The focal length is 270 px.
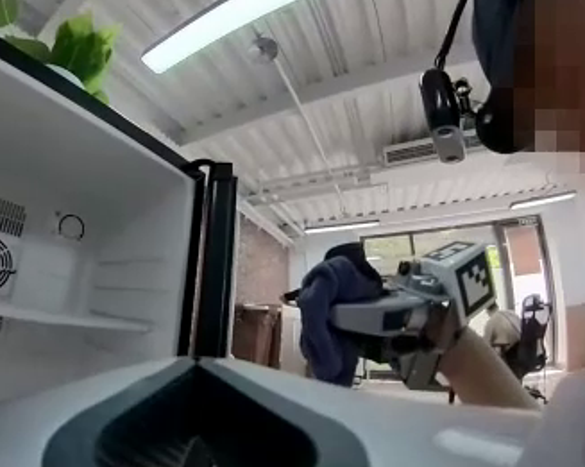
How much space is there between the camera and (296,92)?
2.280 metres

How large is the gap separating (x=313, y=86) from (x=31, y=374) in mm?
2542

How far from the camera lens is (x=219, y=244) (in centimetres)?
31.6

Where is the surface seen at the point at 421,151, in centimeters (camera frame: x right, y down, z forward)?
(139.9, -84.0, 293.6)

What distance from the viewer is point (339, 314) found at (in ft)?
0.861

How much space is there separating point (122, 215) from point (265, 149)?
288.4cm

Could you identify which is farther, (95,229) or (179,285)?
(95,229)

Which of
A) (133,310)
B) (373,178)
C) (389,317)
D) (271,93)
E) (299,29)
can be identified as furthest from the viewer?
(373,178)

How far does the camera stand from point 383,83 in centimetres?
208.2

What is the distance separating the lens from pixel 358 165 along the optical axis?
3.466m

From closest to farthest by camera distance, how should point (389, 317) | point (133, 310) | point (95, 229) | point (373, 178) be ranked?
point (389, 317)
point (133, 310)
point (95, 229)
point (373, 178)

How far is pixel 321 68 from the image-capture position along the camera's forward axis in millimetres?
2104

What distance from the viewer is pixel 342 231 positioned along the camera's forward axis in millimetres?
4781

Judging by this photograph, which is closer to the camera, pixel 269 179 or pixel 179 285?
pixel 179 285

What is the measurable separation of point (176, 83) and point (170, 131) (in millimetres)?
599

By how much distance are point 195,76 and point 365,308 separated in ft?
7.753

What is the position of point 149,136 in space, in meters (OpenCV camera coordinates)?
(-0.157, -0.114, 0.269)

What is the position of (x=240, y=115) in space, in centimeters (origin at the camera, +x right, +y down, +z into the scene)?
(-43.9, -112.6, 244.5)

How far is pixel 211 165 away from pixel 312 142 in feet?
9.399

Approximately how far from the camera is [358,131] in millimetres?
2901

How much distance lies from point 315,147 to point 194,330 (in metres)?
3.073

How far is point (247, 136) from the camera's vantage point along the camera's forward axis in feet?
9.253

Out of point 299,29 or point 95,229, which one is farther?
point 299,29
